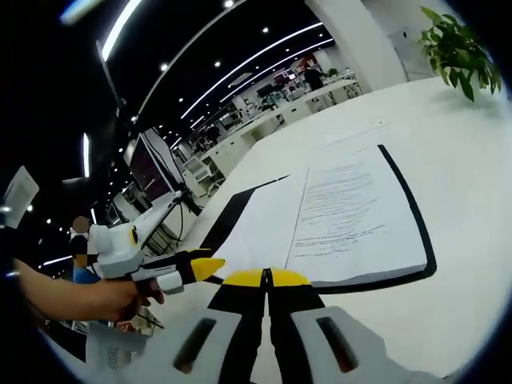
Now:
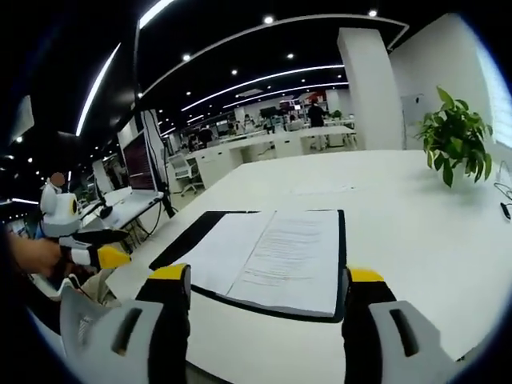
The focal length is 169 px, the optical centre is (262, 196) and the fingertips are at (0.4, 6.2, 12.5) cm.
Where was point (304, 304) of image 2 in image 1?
[389, 263]
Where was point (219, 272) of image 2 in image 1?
[266, 254]
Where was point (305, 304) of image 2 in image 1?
[390, 263]
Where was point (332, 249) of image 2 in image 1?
[391, 184]
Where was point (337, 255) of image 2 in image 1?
[401, 190]
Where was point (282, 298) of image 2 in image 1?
[357, 263]
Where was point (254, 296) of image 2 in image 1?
[319, 272]
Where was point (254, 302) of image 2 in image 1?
[320, 280]
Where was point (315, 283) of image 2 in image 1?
[390, 231]
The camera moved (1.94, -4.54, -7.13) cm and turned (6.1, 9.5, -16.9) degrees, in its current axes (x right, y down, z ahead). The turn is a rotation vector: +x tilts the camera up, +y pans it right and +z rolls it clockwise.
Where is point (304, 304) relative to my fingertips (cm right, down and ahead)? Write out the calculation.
Same point in image 1: (389, 263)
Lens distortion: too large to triangulate
Depth by eye ≈ 21.5 cm
Right of the camera ≈ 6.4 cm
Down from the camera ≈ 16.5 cm
Offset = (right, down, depth) − fingertips = (6.4, 16.5, 21.5) − (0.4, 6.2, 12.5) = (6.0, 10.3, 9.0) cm
Between the fingers? no
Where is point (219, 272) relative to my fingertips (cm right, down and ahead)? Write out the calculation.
Same point in image 1: (266, 254)
Lens distortion: small
With the camera's turn undone = (266, 254) rotated by (-6.1, -9.5, 16.9) degrees = (217, 270)
Shift in x = 217 − 219 = -2 px, too small to triangulate
Depth by eye ≈ 32.2 cm
Right of the camera ≈ -9.0 cm
Down from the camera ≈ 16.0 cm
Offset = (right, down, depth) − fingertips = (-9.0, 16.0, 32.2) − (0.4, 6.2, 12.5) = (-9.4, 9.8, 19.7) cm
Between the fingers? no
